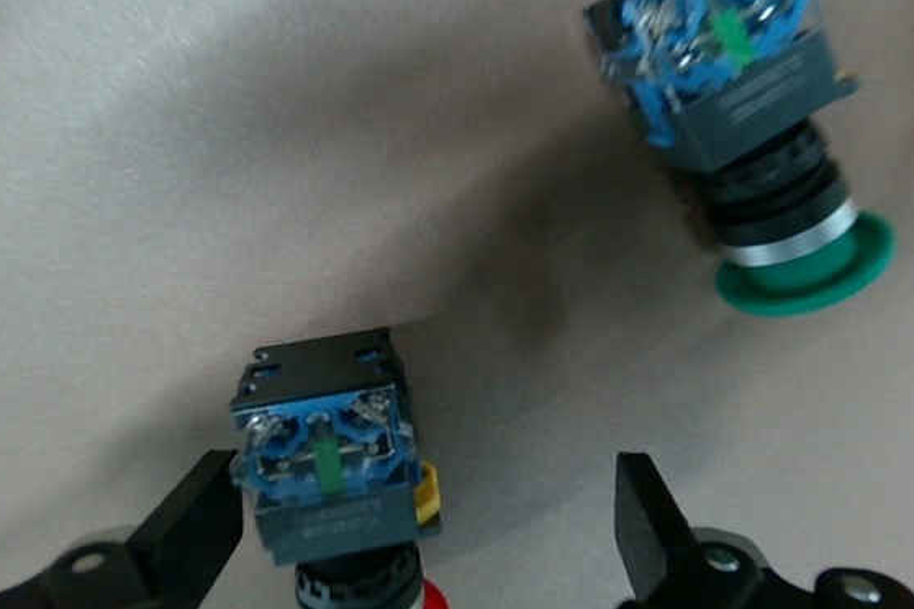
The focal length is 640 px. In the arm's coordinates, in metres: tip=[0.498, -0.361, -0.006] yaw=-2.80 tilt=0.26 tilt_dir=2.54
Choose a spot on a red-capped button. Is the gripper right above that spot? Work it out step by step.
Red-capped button: pixel (330, 457)
Spot straight below the gripper: (430, 466)
Gap right in the picture: about -0.022 m
Gap up in the picture: about 0.027 m
Picture right, in the arm's axes = (cos(yaw), sin(yaw)) = (cos(-2.80), sin(-2.80)) = (-0.942, -0.335)
Picture up, in the arm's axes = (-sin(yaw), cos(yaw)) = (0.335, -0.942)
Move = gap right * picture right + gap up * picture up = -0.022 * (-0.942, -0.335) + 0.027 * (0.335, -0.942) = (0.030, -0.018) m
Target = tip + move = (0.498, -0.361) + (0.030, -0.018) = (0.528, -0.379) m
Length of the move = sqrt(0.030^2 + (-0.018)^2) = 0.035 m
Lined up (within 0.02 m)? 0.035 >= 0.02, so no
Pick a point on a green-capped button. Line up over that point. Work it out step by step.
Green-capped button: pixel (742, 105)
Spot straight below the gripper: (430, 466)
Gap right in the picture: about 0.062 m
Gap up in the picture: about 0.094 m
Picture right, in the arm's axes = (cos(yaw), sin(yaw)) = (cos(-2.80), sin(-2.80)) = (-0.942, -0.335)
Picture up, in the arm's axes = (-sin(yaw), cos(yaw)) = (0.335, -0.942)
Move = gap right * picture right + gap up * picture up = 0.062 * (-0.942, -0.335) + 0.094 * (0.335, -0.942) = (-0.027, -0.109) m
Target = tip + move = (0.498, -0.361) + (-0.027, -0.109) = (0.471, -0.470) m
Length of the move = sqrt((-0.027)^2 + (-0.109)^2) = 0.112 m
Lined up before moving (within 0.02 m)? 0.112 >= 0.02, so no
